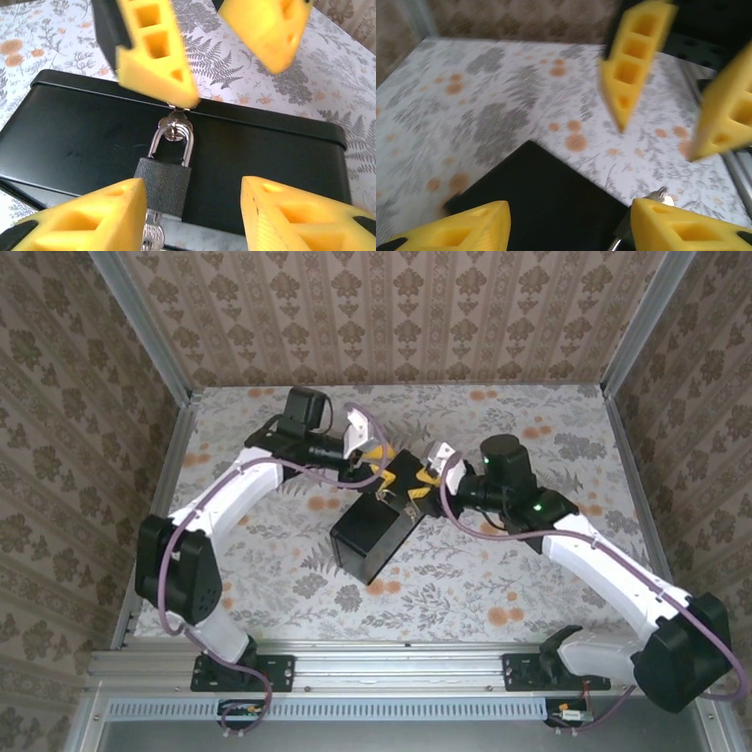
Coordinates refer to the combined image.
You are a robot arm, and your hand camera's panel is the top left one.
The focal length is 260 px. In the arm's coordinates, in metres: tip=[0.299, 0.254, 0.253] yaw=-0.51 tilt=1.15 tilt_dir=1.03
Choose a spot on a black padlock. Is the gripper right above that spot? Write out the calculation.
Black padlock: pixel (165, 186)
Where the gripper would land: (185, 231)
Offset right in the image ≈ -0.011 m
Offset up in the image ≈ 0.020 m
Image right, in the arm's axes = (cos(yaw), sin(yaw)) = (cos(-0.51), sin(-0.51)) = (0.873, -0.488)
Image up, in the arm's axes = (-sin(yaw), cos(yaw)) = (0.488, 0.873)
Move = offset right × image right + offset up × image up = -0.011 × (0.873, -0.488) + 0.020 × (0.488, 0.873) = (0.000, 0.023) m
Goal = tip + move = (0.299, 0.254) + (0.000, 0.023) = (0.299, 0.277) m
Length of the move = √(0.000² + 0.023²) = 0.023 m
Lined up (within 0.02 m)? 0.023 ≥ 0.02, so no
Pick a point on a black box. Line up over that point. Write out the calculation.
Black box: pixel (74, 137)
Where the gripper would land: (185, 231)
Offset right in the image ≈ -0.073 m
Offset up in the image ≈ 0.055 m
Image right, in the arm's axes = (cos(yaw), sin(yaw)) = (cos(-0.51), sin(-0.51)) = (0.873, -0.488)
Image up, in the arm's axes = (-sin(yaw), cos(yaw)) = (0.488, 0.873)
Move = offset right × image right + offset up × image up = -0.073 × (0.873, -0.488) + 0.055 × (0.488, 0.873) = (-0.037, 0.084) m
Goal = tip + move = (0.299, 0.254) + (-0.037, 0.084) = (0.262, 0.338) m
Length of the move = √((-0.037)² + 0.084²) = 0.092 m
Lined up to begin with (within 0.02 m)? 0.092 ≥ 0.02, so no
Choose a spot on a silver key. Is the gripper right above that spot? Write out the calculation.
Silver key: pixel (150, 239)
Where the gripper would land: (185, 231)
Offset right in the image ≈ -0.019 m
Offset up in the image ≈ -0.004 m
Image right, in the arm's axes = (cos(yaw), sin(yaw)) = (cos(-0.51), sin(-0.51)) = (0.873, -0.488)
Image up, in the arm's axes = (-sin(yaw), cos(yaw)) = (0.488, 0.873)
Move = offset right × image right + offset up × image up = -0.019 × (0.873, -0.488) + (-0.004) × (0.488, 0.873) = (-0.019, 0.006) m
Goal = tip + move = (0.299, 0.254) + (-0.019, 0.006) = (0.280, 0.260) m
Length of the move = √((-0.019)² + 0.006²) = 0.01992 m
Lined up (within 0.02 m)? 0.01992 < 0.02, so yes
